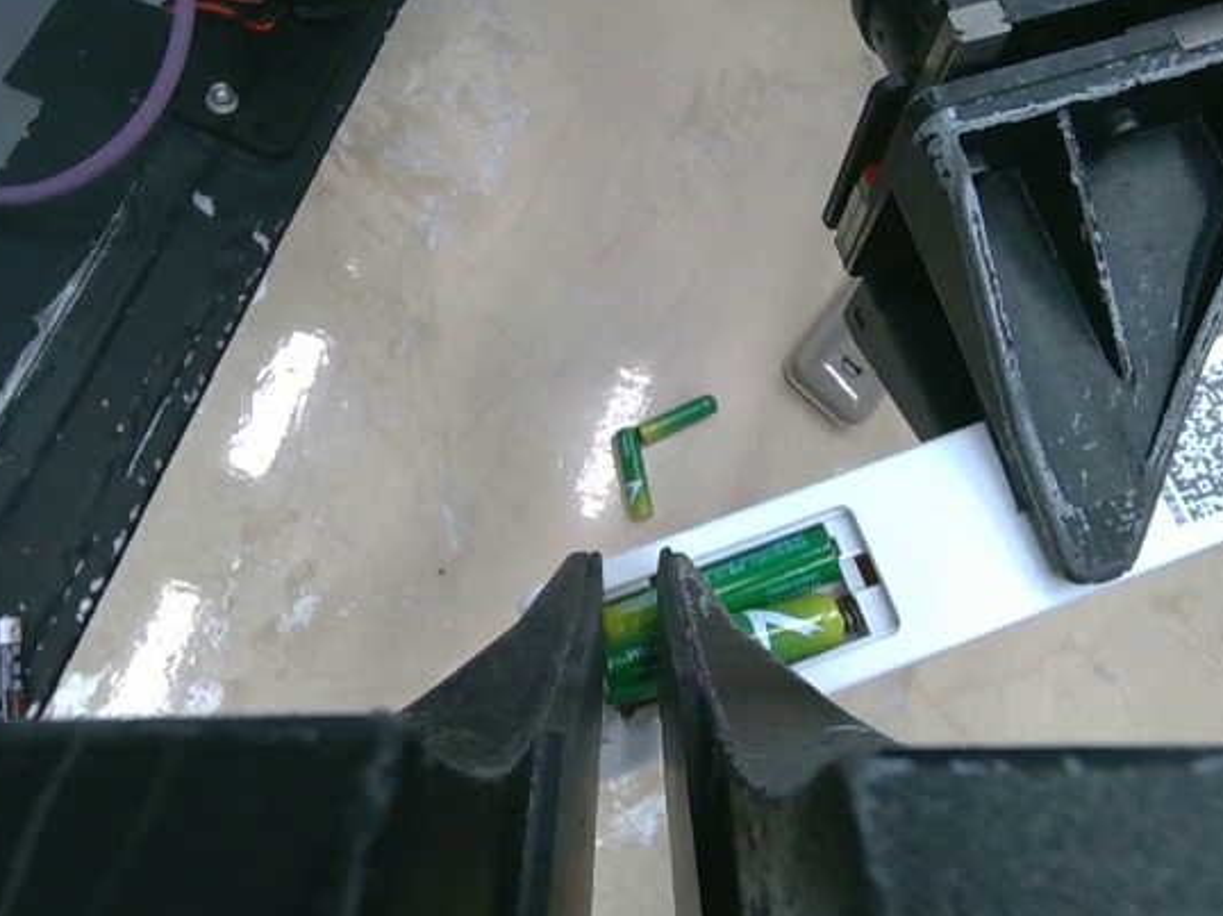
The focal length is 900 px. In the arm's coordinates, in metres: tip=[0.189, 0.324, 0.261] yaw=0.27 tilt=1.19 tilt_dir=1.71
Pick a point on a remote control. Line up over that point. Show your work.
Remote control: pixel (962, 523)
Spot straight below the gripper: (623, 574)
Error right in the image: about 0.056 m
Error up in the image: about 0.010 m
Image right, in the arm's axes = (cos(yaw), sin(yaw)) = (cos(0.27), sin(0.27)) = (0.964, 0.267)
Image up, in the arm's axes = (-sin(yaw), cos(yaw)) = (-0.267, 0.964)
Move = error right * image right + error up * image up = 0.056 * (0.964, 0.267) + 0.010 * (-0.267, 0.964) = (0.051, 0.025) m
Goal = tip + move = (0.189, 0.324) + (0.051, 0.025) = (0.240, 0.349) m
Distance to move = sqrt(0.051^2 + 0.025^2) = 0.057 m
Lined up before the move (within 0.02 m)? 0.057 >= 0.02, so no
